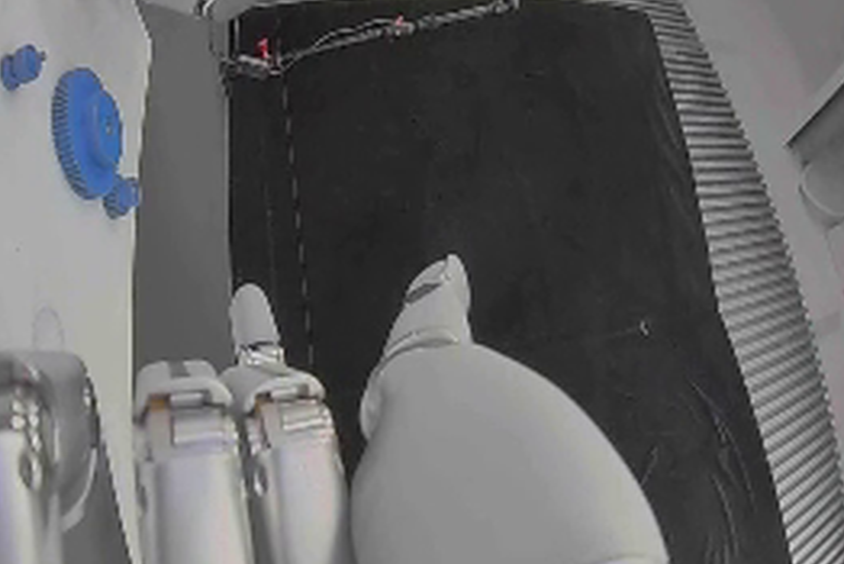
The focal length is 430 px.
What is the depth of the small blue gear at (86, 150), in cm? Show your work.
True size: about 6.2 cm
Edge pixels: (86, 69), (86, 198)
Size in the image = 198 - 69 = 129 px
Depth = focal length * true size / size in the image = 430 * 6.2 / 129 = 20.7 cm
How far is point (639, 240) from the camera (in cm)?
105.5
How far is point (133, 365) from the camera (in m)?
0.265
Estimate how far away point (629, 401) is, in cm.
96.2
